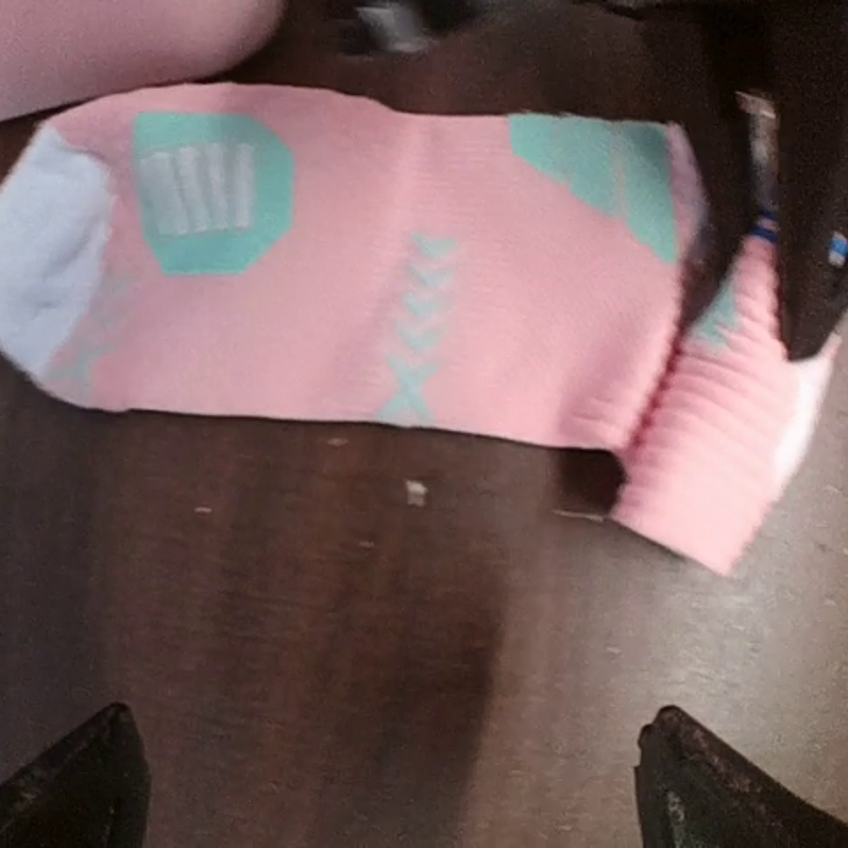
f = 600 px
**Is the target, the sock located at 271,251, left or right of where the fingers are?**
left

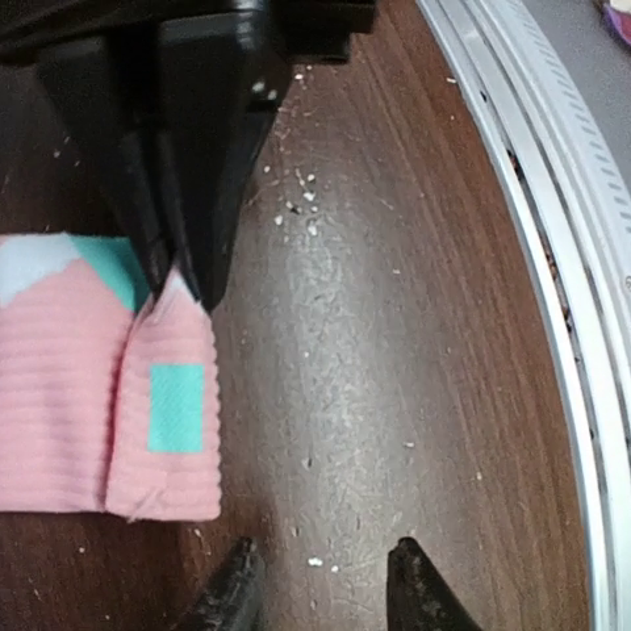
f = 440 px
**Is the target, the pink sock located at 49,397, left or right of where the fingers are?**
left

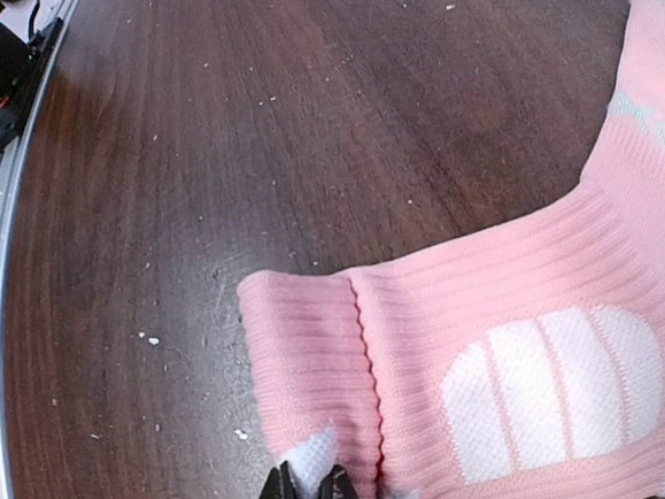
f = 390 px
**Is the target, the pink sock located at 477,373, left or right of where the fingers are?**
right

